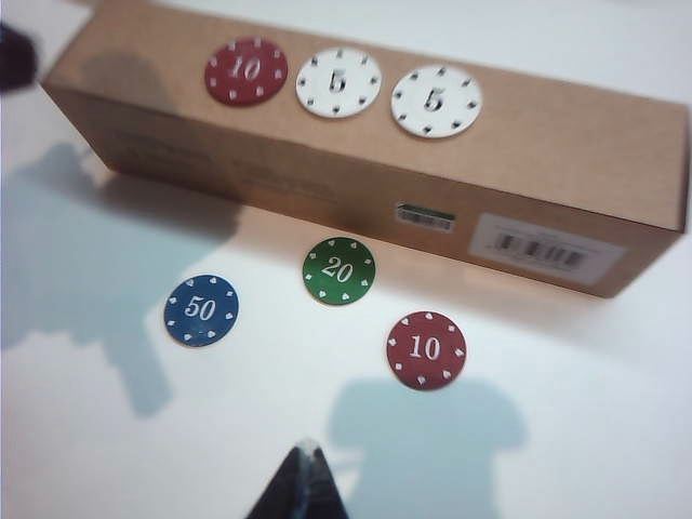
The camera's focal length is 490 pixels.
Planning a pinch grasp: is the green chip located at (340, 264) narrower than the 6 cm finger gap? Write 1 for yes and 0 for no.
1

Find the real distance, not the image one, between the green chip located at (340, 264) and the box located at (560, 189). Use cm. Reply in plain English.
Best guess: 11.4 cm.

How wide does the red chip located at (426, 345) measure? Use cm. Reply in plain English.
Just about 3.7 cm.

